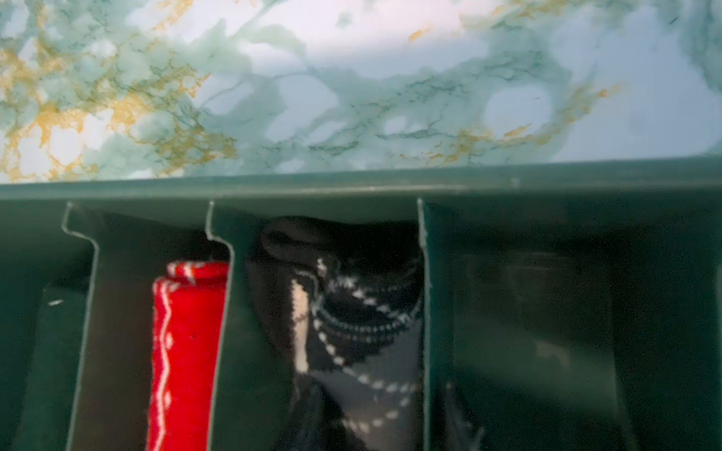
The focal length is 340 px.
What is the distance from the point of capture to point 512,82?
148 millimetres

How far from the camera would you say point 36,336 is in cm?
15.6

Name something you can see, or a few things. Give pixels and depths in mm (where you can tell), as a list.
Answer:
- green tray (233, 182)
- socks (354, 331)
- dark green roll (41, 384): 155 mm

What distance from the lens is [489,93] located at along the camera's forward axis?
151 mm

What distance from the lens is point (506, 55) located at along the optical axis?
0.150 meters

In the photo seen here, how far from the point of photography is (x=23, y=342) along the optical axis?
0.152 m

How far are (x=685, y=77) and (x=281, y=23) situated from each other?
0.641 ft

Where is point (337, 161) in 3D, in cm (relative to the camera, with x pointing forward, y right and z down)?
(17.5, -1.1, -3.1)

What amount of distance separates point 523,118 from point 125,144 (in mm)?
242

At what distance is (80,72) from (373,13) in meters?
0.226

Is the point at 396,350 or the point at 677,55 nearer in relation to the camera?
the point at 396,350

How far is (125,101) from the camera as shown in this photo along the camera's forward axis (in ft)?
0.770

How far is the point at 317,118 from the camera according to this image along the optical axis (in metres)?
0.181

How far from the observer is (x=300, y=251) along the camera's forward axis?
102mm

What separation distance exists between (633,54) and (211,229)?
17.1cm

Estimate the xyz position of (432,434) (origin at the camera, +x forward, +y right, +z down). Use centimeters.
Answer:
(8.7, 1.8, 4.8)

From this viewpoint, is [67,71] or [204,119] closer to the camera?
[204,119]

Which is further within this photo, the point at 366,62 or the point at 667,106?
the point at 366,62
